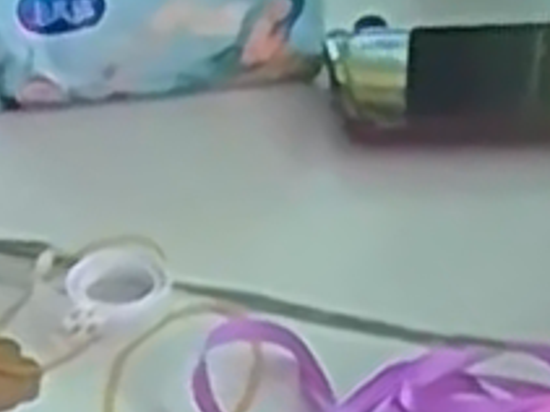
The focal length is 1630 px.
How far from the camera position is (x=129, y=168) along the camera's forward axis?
0.666 m

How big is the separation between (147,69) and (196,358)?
0.177 m

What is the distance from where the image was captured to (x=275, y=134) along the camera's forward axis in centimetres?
67.1

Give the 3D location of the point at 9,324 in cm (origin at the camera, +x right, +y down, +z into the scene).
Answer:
(-9.2, 4.1, 56.0)

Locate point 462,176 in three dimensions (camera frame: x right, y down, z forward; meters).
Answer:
(0.075, -0.012, 0.660)

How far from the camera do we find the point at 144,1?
665 millimetres

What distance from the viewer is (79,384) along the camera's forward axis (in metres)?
0.534

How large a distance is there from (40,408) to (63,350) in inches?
1.01

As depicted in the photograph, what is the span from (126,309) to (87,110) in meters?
0.150

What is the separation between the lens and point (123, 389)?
530mm

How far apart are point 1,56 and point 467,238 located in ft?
0.659

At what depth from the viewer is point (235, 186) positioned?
0.654m

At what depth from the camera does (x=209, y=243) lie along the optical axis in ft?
2.075

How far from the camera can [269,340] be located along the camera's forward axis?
1.810ft

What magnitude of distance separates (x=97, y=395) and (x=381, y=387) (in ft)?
0.301

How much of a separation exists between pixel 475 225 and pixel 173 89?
14.0 cm

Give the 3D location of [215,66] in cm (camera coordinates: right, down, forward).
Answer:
(-2.5, -5.9, 68.6)

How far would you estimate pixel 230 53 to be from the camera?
0.684 metres
